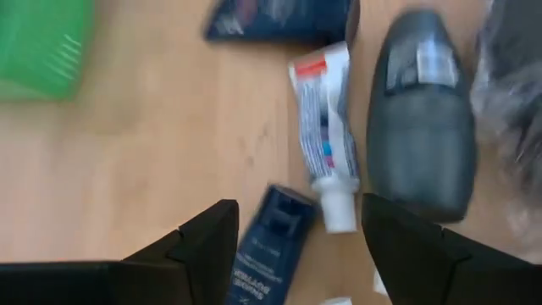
Suppose the white tube at [326, 135] leans over sideways onto the dark grey oblong bottle at [420, 127]. Which side of the white tube at [326, 135] should be propped, right or left, camera's view?
Answer: Right.
With y pointing up, when moving the mouse from the small dark blue tube at [271, 246] to the dark grey oblong bottle at [420, 127], is the vertical offset negative or positive?
Answer: Positive.
Which of the dark grey oblong bottle at [420, 127] or the small dark blue tube at [271, 246] sits with a smaller gap to the image's lower border?
Answer: The small dark blue tube.
If a tool sweeps the small dark blue tube at [271, 246] rightward in the camera image, does the small dark blue tube at [271, 246] get closer to the dark grey oblong bottle at [420, 127]?
Answer: Yes.
